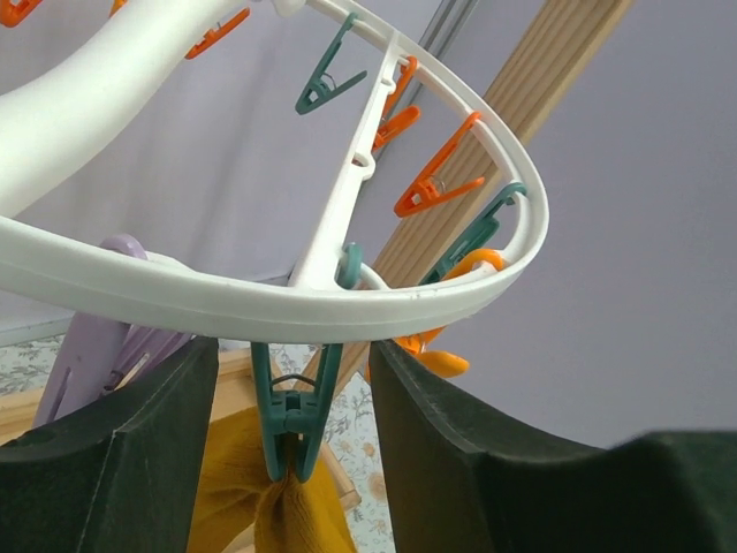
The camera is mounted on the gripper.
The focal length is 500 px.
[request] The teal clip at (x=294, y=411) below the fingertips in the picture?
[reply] yes
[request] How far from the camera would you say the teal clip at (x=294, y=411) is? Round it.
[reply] 6 inches
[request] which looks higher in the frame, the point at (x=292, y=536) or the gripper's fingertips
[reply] the gripper's fingertips
